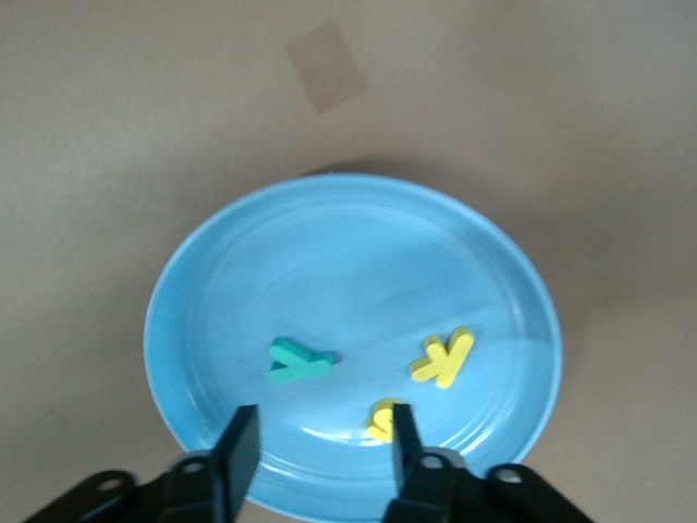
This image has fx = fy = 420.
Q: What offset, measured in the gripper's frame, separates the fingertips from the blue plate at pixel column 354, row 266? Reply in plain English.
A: Should be 0.5 in to the right, 2.3 in up and 1.6 in forward.
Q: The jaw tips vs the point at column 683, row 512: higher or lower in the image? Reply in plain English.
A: In the image, the jaw tips appear higher than the point at column 683, row 512.
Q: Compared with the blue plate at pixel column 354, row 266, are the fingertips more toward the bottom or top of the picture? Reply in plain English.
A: The fingertips are nearer the bottom of the picture than the blue plate at pixel column 354, row 266.
